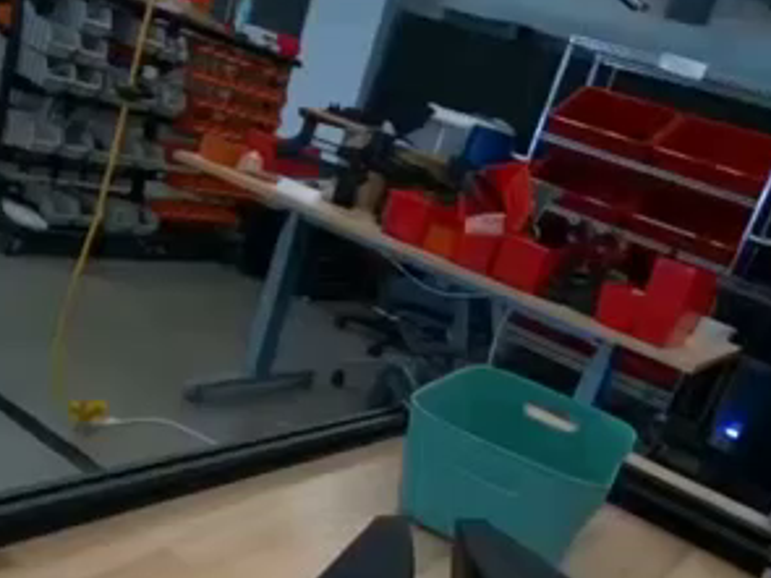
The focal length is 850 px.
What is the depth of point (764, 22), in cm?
468.4
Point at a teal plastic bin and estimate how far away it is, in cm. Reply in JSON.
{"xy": [508, 477], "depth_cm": 53.6}
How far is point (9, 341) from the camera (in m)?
2.983
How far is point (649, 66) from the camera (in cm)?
458.3
